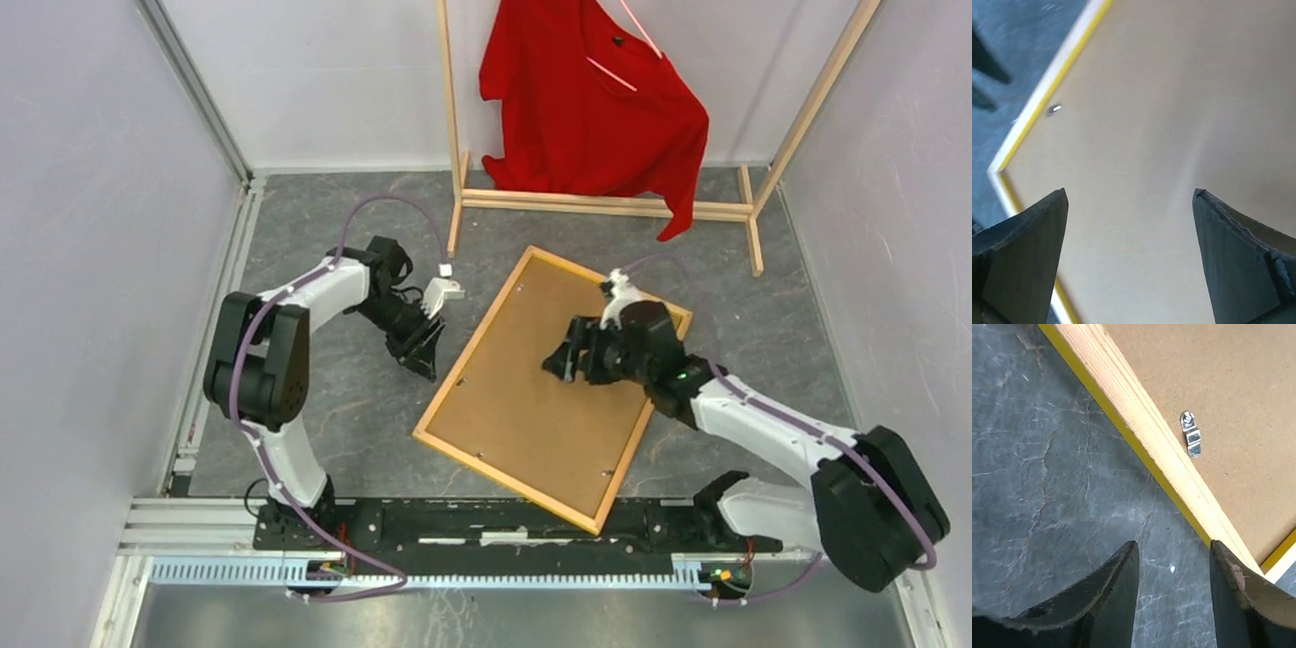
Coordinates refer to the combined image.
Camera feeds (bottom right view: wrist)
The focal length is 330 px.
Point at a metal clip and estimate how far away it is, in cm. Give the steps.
Pixel: (1191, 432)
Opposite edges: (1185, 411), (1197, 457)
Span in the image = sqrt((1197 - 1185)^2 + (457 - 411)^2) = 48 px
Physical span: about 2.4 cm
Depth = focal length * physical span / span in the image = 330 * 2.4 / 48 = 16.5 cm
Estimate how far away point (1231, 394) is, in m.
0.168
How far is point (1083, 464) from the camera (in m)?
0.151
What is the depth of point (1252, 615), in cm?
7.0
